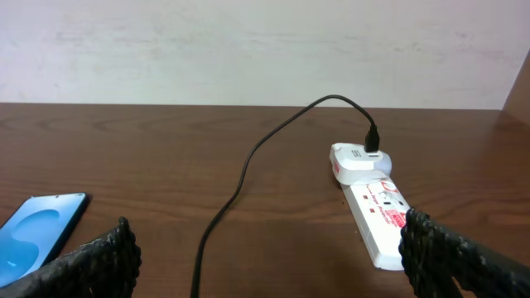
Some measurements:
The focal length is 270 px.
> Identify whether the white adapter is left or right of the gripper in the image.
right
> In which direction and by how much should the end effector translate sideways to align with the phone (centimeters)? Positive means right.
-24.9
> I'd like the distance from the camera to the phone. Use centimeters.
29.1
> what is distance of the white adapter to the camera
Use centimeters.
31.3
